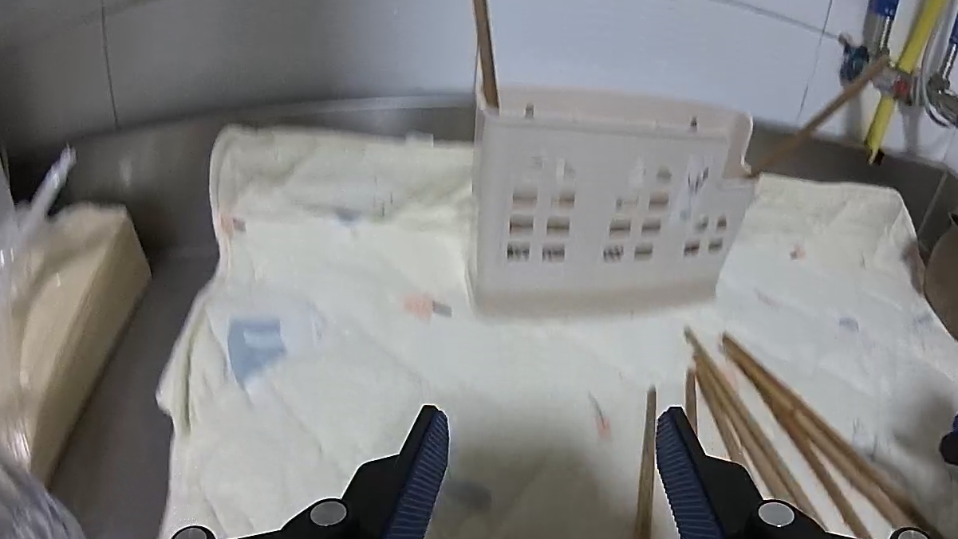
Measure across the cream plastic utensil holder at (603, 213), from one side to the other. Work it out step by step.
True span ≈ 15.1 cm
Edges: (609, 310), (617, 94)
Span in the image = √((617 − 609)² + (310 − 94)²) = 216 px
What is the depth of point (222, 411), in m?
0.23
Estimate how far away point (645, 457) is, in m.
0.26
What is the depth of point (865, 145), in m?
0.47
